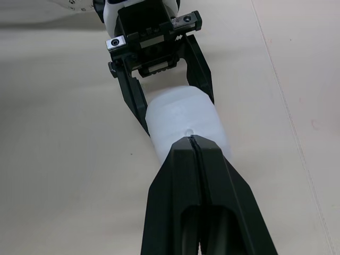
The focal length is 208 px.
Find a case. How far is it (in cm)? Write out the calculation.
Pixel: (183, 119)
Edges: (151, 140), (219, 118)
Span in pixels = √((219 - 151)² + (140 - 118)²) = 71 px
Physical span ≈ 4.3 cm
Depth = focal length · physical span / span in pixels = 208 · 4.3 / 71 = 12.6 cm
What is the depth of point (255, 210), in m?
0.06
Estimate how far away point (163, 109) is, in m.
0.12
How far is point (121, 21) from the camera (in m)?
0.15
